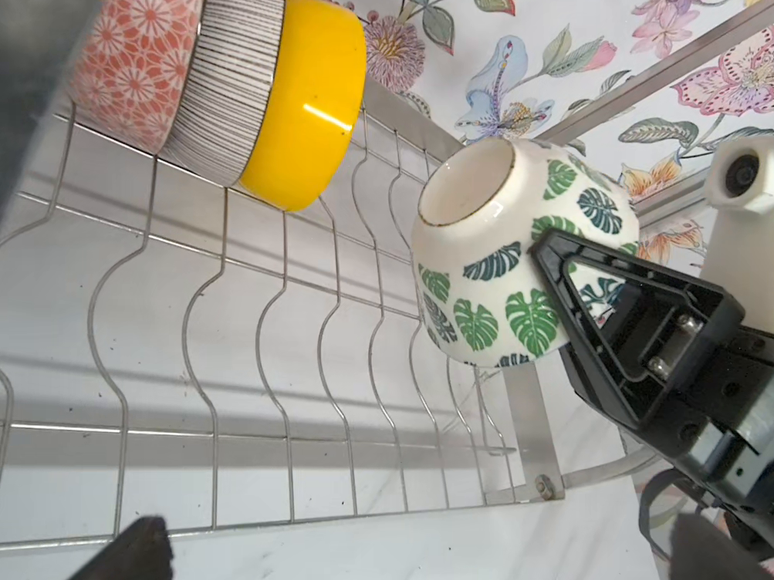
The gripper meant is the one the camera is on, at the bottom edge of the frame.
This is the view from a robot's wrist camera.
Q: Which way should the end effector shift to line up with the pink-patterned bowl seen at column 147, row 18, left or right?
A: Left
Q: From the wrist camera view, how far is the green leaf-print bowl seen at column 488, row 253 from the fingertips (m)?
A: Approx. 0.133 m
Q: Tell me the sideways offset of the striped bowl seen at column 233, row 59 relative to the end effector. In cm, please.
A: 7.8 cm left
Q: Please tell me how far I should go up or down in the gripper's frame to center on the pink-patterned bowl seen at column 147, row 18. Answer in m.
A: 0.074 m up
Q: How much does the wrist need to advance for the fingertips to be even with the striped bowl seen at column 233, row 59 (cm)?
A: Approx. 16.4 cm
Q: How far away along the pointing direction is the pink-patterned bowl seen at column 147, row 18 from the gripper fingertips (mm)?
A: Approx. 144 mm
